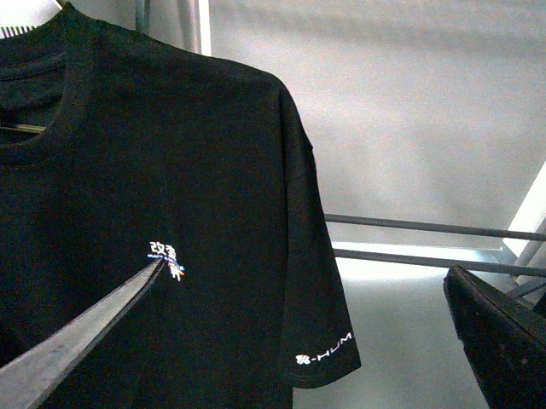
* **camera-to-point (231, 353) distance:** 14.1 inches
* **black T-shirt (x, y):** (170, 169)
